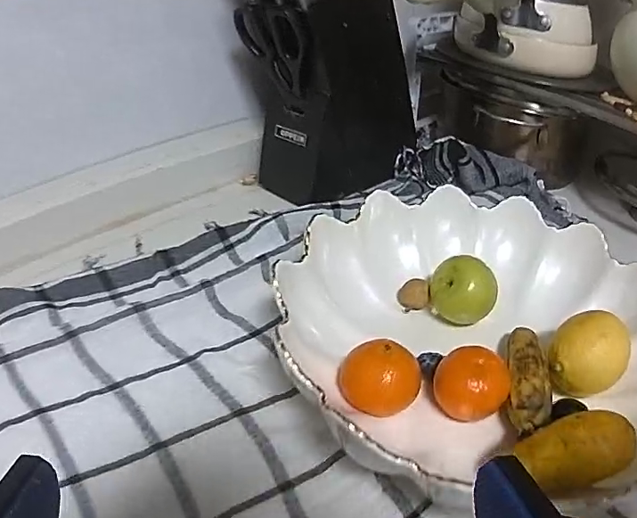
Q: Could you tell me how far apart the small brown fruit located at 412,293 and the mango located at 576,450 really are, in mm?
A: About 185 millimetres.
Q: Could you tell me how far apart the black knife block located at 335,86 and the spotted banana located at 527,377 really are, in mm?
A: About 300 millimetres.
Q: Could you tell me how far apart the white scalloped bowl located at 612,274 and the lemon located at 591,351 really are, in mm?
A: About 105 millimetres.
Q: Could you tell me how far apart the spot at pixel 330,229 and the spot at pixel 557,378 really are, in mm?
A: About 183 millimetres.
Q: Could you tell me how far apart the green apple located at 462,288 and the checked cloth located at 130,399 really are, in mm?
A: About 233 millimetres.
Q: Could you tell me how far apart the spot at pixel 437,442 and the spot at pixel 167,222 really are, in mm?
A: About 331 millimetres.
